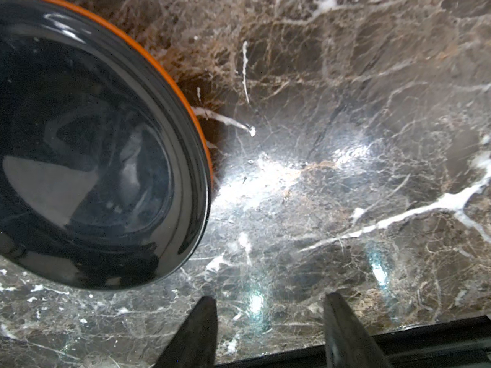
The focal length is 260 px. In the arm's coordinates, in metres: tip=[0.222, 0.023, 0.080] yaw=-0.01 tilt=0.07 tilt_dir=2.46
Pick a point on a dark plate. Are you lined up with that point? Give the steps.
Dark plate: pixel (56, 136)
Where the gripper would land: (275, 197)
Gap right in the image ~ -0.118 m
Gap up in the image ~ 0.040 m
Image right, in the arm's axes = (cos(yaw), sin(yaw)) = (cos(-0.01), sin(-0.01)) = (1.000, -0.010)
Image up, in the arm's axes = (-sin(yaw), cos(yaw)) = (0.010, 1.000)
Move = gap right * image right + gap up * image up = -0.118 * (1.000, -0.010) + 0.040 * (0.010, 1.000) = (-0.118, 0.041) m
Target = tip + move = (0.222, 0.023) + (-0.118, 0.041) = (0.104, 0.064) m
Length of the move = sqrt((-0.118)**2 + 0.041**2) = 0.125 m
Lined up (within 0.02 m)? 0.125 >= 0.02, so no
